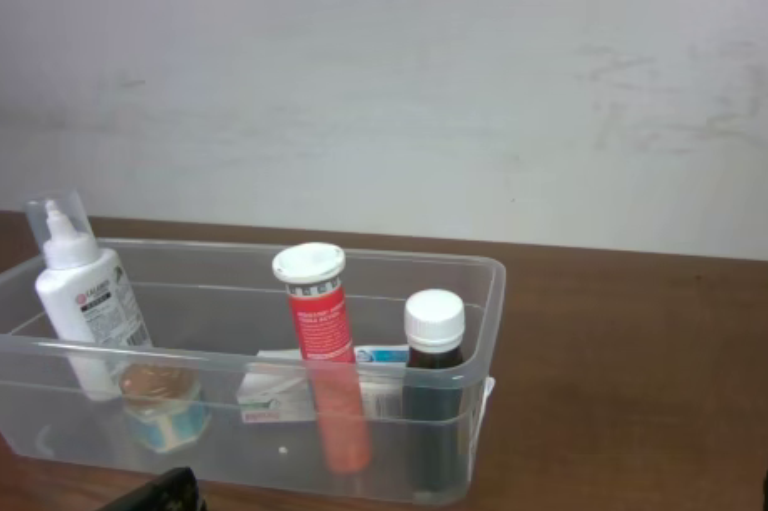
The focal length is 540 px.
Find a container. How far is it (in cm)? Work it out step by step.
Position in the image: (207, 289)
Opposite edges: (206, 478), (222, 243)
Size in the image = √((222 − 206)² + (478 − 243)²) = 236 px
Physical size ≈ 15.9 cm
Distance = focal length × physical size / size in the image = 540 × 15.9 / 236 = 36.4 cm
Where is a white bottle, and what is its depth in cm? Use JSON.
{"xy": [82, 284], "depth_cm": 34.8}
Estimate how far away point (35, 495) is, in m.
0.319
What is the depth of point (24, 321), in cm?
34.7
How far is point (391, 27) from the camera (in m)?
0.556
